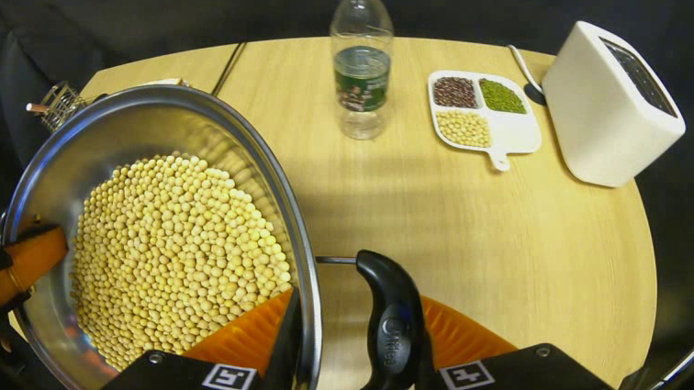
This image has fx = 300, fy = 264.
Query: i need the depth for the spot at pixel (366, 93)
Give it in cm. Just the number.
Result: 28
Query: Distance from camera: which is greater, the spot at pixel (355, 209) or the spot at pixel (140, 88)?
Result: spot at pixel (355, 209)
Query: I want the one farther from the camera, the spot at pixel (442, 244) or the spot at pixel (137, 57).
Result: spot at pixel (137, 57)
